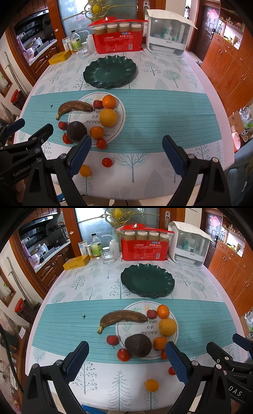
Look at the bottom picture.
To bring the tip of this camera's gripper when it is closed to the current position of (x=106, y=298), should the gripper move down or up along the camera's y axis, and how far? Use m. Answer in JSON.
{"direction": "up", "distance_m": 0.100}

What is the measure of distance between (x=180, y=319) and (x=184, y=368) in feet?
0.923

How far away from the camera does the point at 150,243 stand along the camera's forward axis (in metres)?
0.424

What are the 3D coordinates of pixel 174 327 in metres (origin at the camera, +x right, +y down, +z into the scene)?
(0.133, 0.033, 0.244)

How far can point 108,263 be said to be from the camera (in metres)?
0.523

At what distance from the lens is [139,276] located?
0.429 m

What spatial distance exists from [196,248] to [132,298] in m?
0.562

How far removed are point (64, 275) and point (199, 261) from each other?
0.916 m

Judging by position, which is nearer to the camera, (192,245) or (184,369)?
(184,369)

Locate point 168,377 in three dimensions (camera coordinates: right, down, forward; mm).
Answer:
(116, 171, 210)

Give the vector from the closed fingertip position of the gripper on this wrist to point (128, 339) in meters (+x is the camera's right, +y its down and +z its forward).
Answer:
(0.007, 0.024, 0.108)

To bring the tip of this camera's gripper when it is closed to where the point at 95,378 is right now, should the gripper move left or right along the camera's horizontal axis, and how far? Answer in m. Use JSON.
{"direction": "left", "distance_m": 0.083}

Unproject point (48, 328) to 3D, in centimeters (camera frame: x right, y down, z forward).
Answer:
(-32.3, 5.5, 31.1)

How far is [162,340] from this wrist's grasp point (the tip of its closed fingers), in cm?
14.8

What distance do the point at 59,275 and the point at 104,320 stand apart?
1.680 m

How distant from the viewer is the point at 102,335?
0.291 m

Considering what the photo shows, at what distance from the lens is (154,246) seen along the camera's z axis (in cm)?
43.4

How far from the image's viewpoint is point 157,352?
25.3cm

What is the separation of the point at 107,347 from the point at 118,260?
1.713ft

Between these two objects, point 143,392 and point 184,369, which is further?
point 143,392

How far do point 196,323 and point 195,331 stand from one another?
0.032 meters

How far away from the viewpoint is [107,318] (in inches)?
11.33

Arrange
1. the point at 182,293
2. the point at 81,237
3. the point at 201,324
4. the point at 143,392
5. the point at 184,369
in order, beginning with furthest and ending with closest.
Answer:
the point at 81,237, the point at 182,293, the point at 201,324, the point at 143,392, the point at 184,369

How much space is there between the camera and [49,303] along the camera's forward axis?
0.391 metres

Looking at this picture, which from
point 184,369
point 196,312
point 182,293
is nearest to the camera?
point 184,369

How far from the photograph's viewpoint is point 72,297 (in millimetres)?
392

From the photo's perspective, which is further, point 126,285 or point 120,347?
point 126,285
